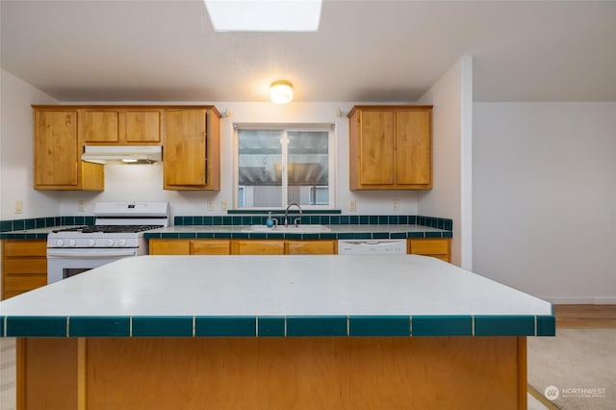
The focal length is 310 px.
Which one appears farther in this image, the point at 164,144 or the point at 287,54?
the point at 164,144

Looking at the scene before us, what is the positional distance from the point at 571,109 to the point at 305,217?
3.29 m

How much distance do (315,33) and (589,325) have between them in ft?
11.4

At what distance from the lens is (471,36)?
2.25 meters

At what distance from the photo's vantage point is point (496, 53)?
251cm

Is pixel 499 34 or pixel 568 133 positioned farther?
pixel 568 133

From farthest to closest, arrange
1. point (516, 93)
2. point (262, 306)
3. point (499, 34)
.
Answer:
point (516, 93) > point (499, 34) > point (262, 306)

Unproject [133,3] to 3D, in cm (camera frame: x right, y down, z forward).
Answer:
(-105, -122, 187)

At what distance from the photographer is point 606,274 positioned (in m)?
3.54

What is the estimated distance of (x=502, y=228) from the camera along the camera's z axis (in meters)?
3.56

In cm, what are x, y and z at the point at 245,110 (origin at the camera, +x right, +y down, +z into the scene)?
(-71, -108, 353)

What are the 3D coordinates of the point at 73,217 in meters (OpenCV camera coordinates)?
(-2.59, 0.14, 3.43)

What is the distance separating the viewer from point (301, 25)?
2.11 metres

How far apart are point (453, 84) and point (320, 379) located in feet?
8.75

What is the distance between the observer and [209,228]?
10.8 feet

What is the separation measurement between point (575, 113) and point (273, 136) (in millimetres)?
3482

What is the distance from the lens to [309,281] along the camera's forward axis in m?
1.04

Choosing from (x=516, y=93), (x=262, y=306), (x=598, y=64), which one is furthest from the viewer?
(x=516, y=93)

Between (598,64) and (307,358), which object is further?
(598,64)

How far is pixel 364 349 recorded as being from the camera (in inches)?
34.7

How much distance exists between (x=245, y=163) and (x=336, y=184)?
3.58 ft

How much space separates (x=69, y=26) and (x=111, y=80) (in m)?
0.86

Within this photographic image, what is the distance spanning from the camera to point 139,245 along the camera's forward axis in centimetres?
269
